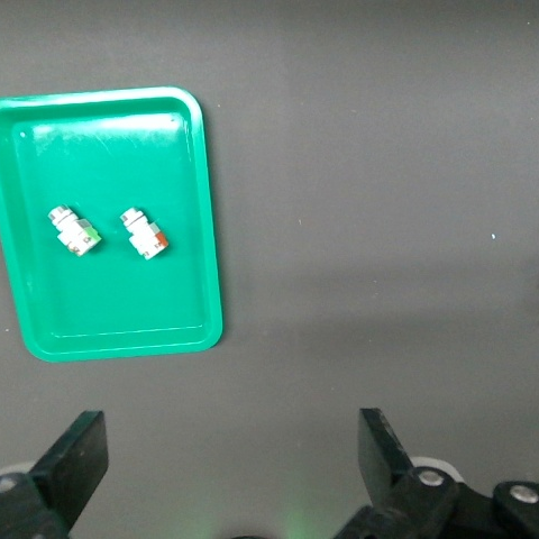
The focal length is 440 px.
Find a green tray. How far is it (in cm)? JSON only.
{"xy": [99, 154], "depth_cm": 54.2}
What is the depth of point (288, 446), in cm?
65.3
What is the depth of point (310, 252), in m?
0.582
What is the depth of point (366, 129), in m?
0.545
